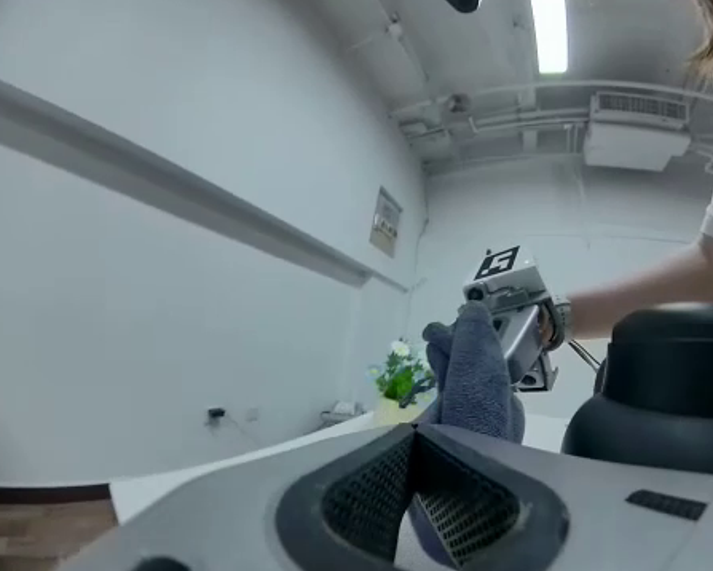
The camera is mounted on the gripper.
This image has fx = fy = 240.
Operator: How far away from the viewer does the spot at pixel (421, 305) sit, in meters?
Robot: approx. 2.48 m
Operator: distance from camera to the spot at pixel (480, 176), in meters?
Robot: approx. 2.48 m
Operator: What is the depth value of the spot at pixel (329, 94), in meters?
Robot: approx. 1.55 m
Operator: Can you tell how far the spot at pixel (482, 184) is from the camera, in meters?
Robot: approx. 2.44 m
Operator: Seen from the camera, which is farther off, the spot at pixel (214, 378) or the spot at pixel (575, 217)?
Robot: the spot at pixel (575, 217)
